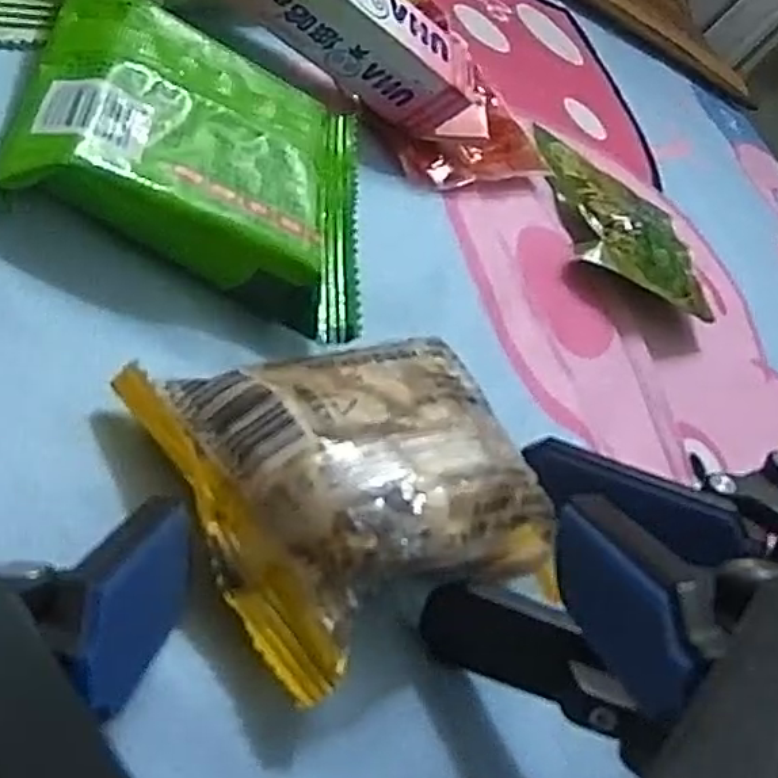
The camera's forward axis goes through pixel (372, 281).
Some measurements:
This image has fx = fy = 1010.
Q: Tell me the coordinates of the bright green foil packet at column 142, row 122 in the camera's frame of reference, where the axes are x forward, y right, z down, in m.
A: (0.193, -0.048, -0.032)
